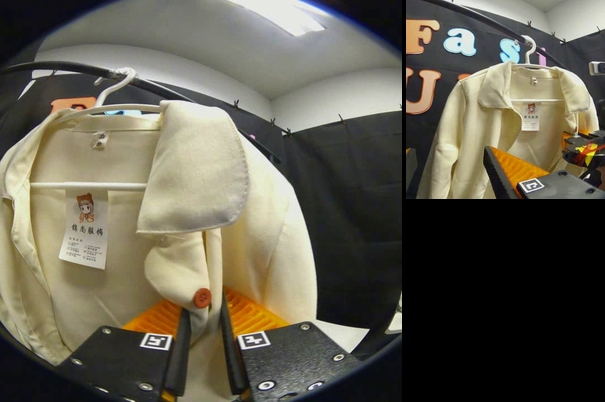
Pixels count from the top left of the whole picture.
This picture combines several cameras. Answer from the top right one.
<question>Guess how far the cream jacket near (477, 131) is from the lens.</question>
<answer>34.2 centimeters</answer>
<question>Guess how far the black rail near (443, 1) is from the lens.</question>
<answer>20.0 centimeters</answer>
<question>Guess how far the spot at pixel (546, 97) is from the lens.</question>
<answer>37.0 centimeters</answer>
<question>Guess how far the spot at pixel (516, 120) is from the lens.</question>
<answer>34.8 centimeters</answer>
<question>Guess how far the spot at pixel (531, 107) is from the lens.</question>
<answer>36.3 centimeters</answer>
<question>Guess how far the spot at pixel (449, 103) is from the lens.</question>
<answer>35.6 centimeters</answer>
